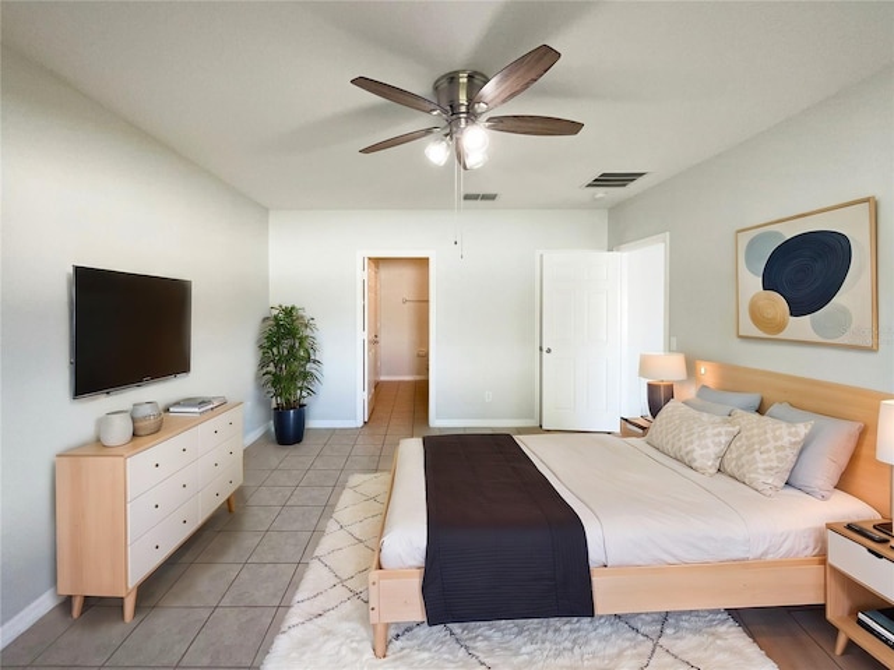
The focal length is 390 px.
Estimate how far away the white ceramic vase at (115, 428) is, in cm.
196.6
